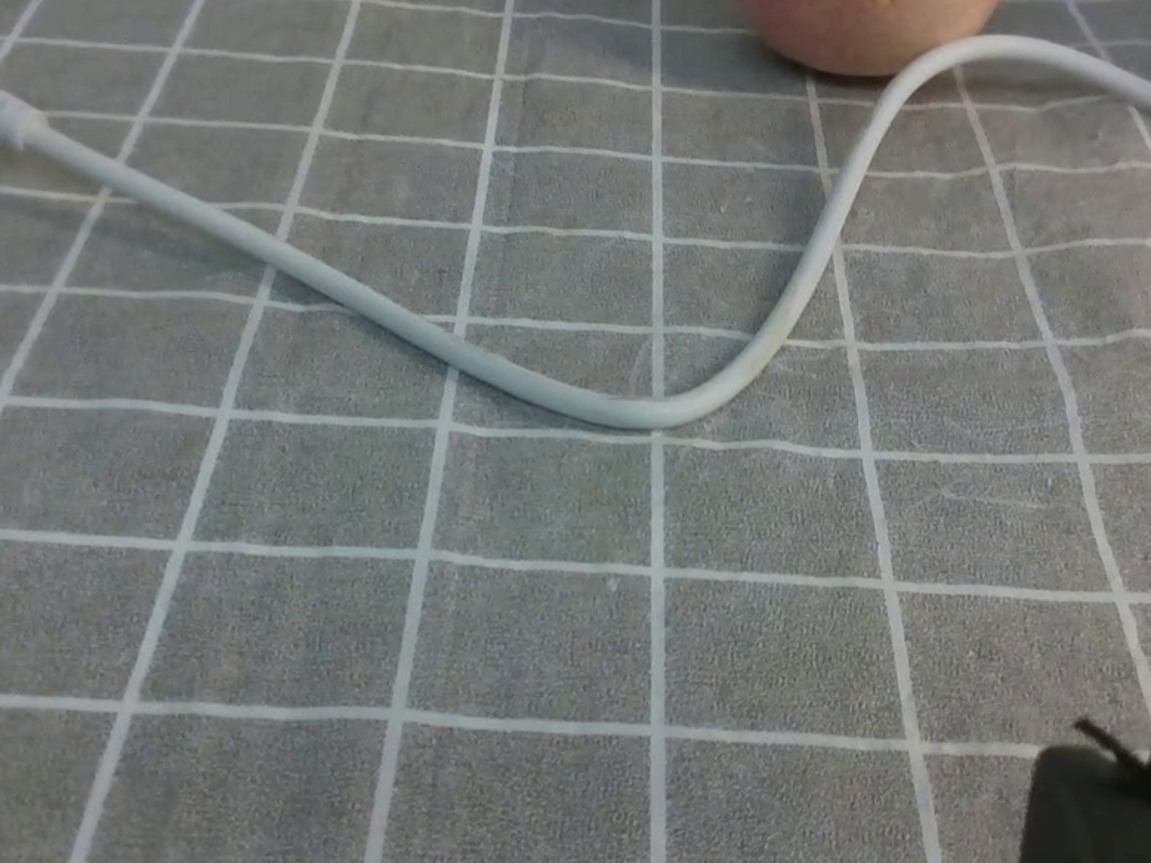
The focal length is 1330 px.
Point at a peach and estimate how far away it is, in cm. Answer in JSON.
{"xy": [848, 9], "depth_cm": 38.0}
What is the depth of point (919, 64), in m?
0.380
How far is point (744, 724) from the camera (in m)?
0.234
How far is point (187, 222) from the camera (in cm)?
30.5
